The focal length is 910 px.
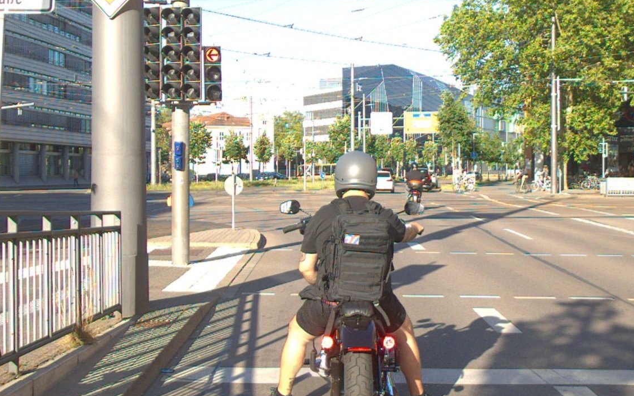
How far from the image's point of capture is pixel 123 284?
8.43 metres

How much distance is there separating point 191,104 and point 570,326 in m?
7.16

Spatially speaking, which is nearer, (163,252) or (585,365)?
(585,365)

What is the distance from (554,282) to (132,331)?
669 centimetres

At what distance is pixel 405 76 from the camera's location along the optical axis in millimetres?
43024

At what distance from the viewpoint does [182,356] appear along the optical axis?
24.6ft

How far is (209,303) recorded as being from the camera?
32.1 ft

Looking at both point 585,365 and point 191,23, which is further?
point 191,23

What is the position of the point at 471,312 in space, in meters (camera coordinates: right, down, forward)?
(1.68, 1.17, 9.81)

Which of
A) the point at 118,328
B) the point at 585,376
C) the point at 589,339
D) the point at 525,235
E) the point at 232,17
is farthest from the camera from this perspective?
the point at 232,17

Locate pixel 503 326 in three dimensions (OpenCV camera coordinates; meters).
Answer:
(1.86, 1.22, 9.05)

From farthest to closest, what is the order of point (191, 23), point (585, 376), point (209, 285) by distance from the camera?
point (191, 23) > point (209, 285) > point (585, 376)

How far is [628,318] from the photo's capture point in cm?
952

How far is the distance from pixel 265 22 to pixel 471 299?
21417 mm

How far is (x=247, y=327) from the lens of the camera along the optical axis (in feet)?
28.8

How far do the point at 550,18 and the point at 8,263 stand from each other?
53.7 metres

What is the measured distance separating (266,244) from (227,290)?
7016 mm

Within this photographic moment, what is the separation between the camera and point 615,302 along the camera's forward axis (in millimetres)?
10664

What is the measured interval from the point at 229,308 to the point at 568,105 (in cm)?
5918

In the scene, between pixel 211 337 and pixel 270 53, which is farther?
pixel 270 53

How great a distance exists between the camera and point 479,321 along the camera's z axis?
9.22 meters

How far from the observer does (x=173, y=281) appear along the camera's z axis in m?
12.1

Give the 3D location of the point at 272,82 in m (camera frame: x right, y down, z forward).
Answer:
(-2.17, -5.37, 44.21)
